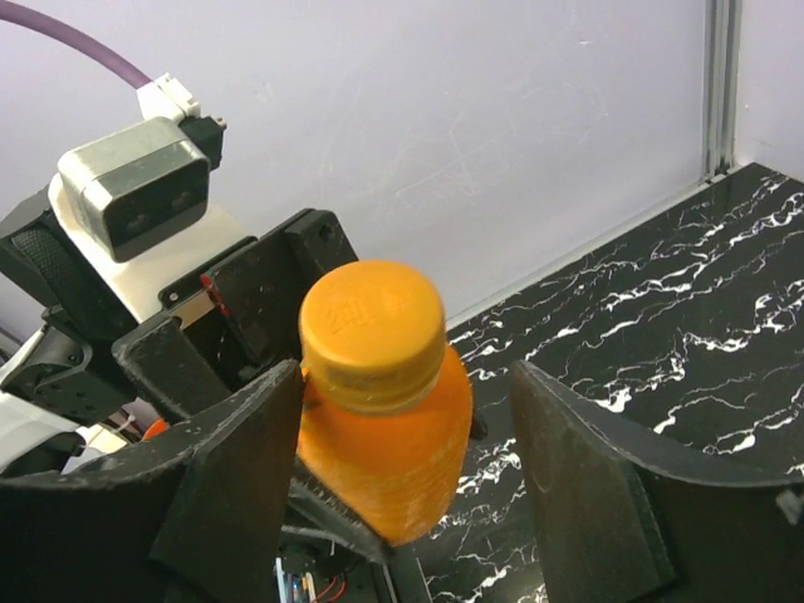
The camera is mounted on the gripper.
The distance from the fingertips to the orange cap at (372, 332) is 2.8 cm.
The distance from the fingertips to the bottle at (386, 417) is 1.6 cm.
